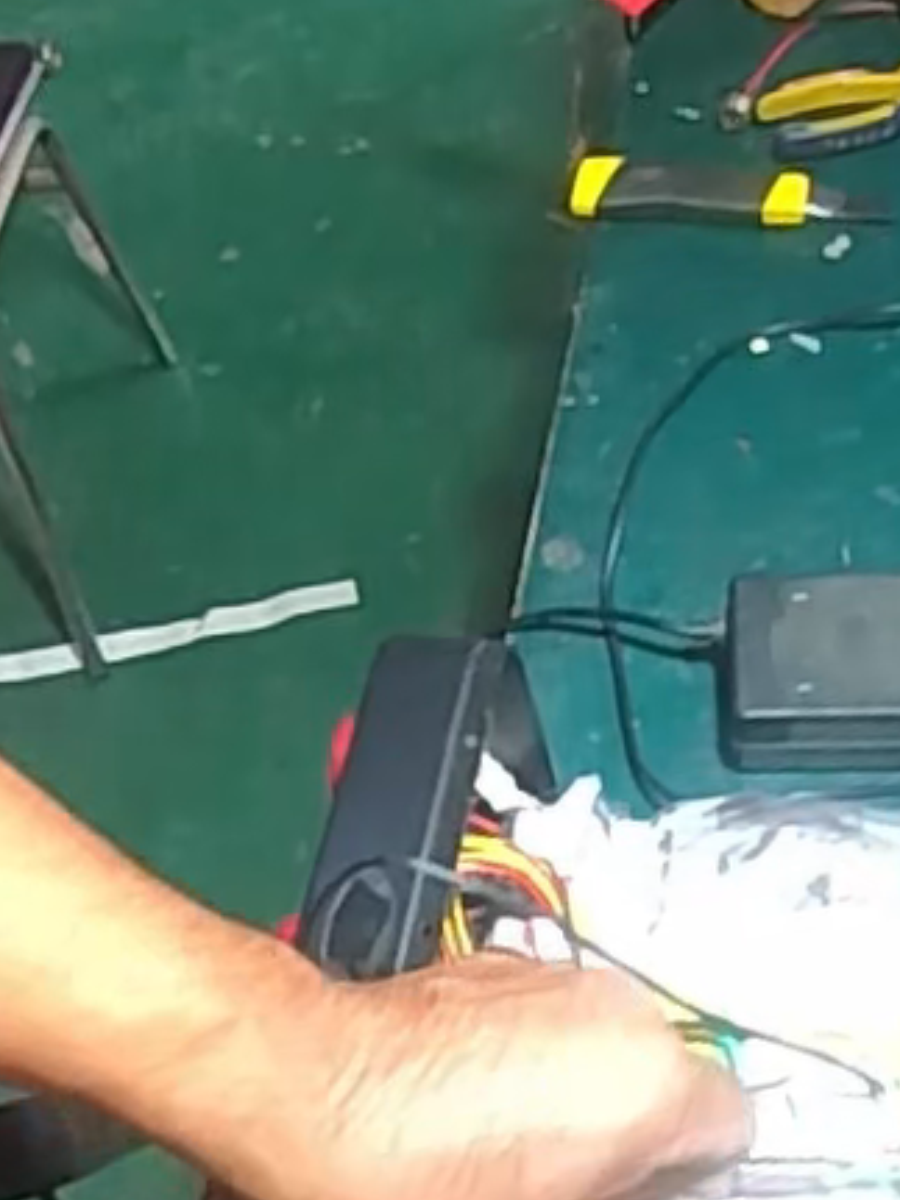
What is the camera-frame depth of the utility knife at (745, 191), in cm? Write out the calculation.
Edge pixels: (564, 201), (880, 214)
Real span across the line of sight ≈ 17.0 cm
Apparent span = √((880 - 564)² + (214 - 201)²) = 316 px
Focal length ≈ 1720 px
Depth = focal length · real span / apparent span = 1720 · 17.0 / 316 = 92.5 cm
